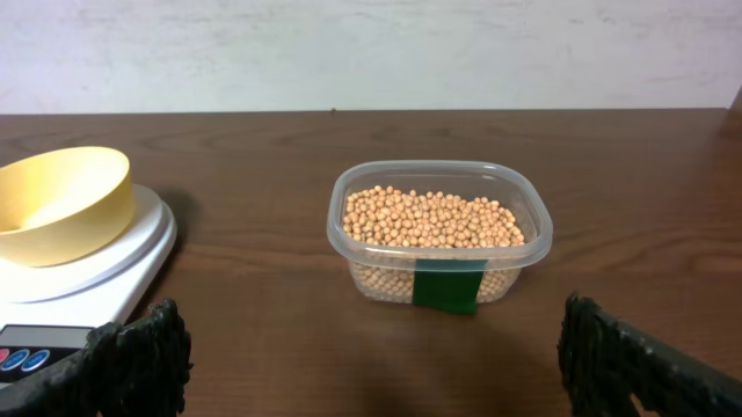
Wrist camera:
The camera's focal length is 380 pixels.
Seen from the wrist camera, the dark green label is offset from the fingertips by 5.7 cm right.
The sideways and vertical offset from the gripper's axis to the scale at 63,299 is 23.2 cm left and 11.1 cm down.
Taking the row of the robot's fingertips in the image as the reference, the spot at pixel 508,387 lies below it.
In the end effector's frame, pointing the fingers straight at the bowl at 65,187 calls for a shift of 27.0 cm left and 5.1 cm down.
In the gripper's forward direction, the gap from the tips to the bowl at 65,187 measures 23.5 cm.
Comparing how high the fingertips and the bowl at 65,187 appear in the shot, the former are lower.
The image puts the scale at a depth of 28.3 cm.
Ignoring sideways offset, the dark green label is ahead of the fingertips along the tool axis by 15.3 cm.
